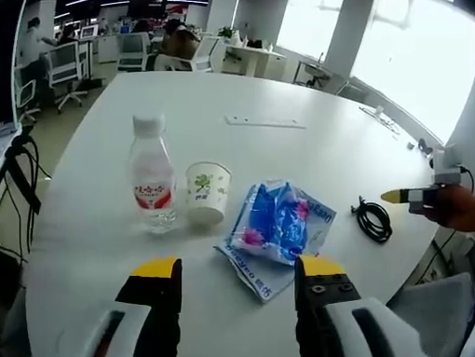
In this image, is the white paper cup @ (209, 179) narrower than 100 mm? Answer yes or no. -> yes
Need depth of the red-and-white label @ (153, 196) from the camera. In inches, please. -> approximately 7.9 in
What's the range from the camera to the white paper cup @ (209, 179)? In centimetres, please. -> approximately 28.0 cm
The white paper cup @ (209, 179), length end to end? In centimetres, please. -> approximately 9.3 cm
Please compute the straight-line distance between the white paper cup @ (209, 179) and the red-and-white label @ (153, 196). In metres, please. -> approximately 0.096 m
